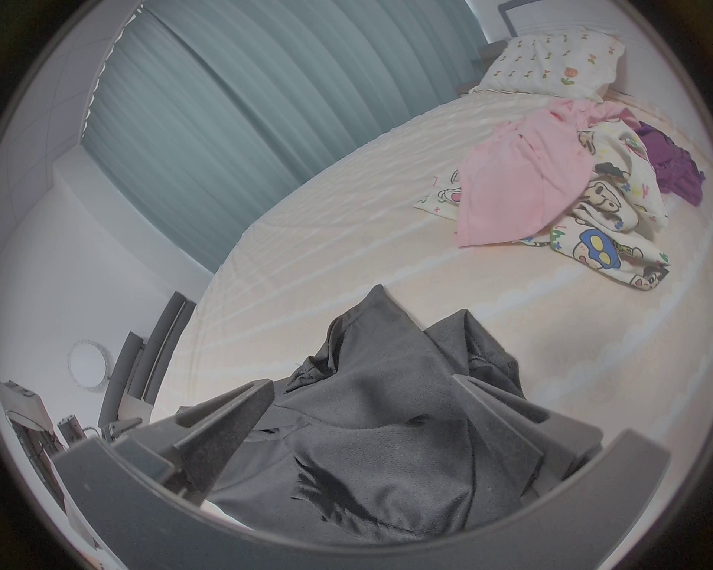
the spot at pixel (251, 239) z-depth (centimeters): 90.3
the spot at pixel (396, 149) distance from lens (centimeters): 52.4
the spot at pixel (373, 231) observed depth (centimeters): 30.4
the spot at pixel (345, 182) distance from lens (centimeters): 57.1
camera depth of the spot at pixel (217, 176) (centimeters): 125.1
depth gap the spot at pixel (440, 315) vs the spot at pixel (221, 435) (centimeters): 11.7
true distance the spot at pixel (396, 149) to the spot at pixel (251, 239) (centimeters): 78.8
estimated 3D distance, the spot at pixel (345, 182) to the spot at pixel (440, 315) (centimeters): 55.3
